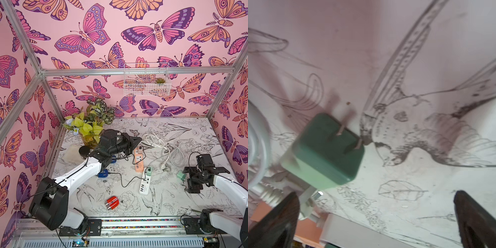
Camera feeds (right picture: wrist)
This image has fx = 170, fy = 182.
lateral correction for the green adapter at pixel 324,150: left
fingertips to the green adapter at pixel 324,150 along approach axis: 0.6 inches
